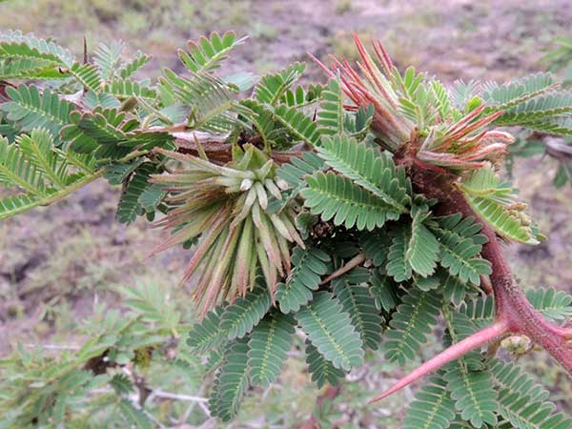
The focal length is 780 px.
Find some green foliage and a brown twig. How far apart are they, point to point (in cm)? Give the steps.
Green foliage: at (368, 171), depth ≈ 15.8 cm
Brown twig: at (345, 268), depth ≈ 16.8 cm
Difference across the image ≈ 2.1 cm
Depth difference = 16.8 − 15.8 = 1.0 cm
Straight-line distance = √(difference across the image² + depth difference²) = √(2.1² + 1.0²) = 2.3 cm
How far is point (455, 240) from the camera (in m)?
0.16
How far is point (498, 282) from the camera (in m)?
0.16
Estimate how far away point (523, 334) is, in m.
0.16
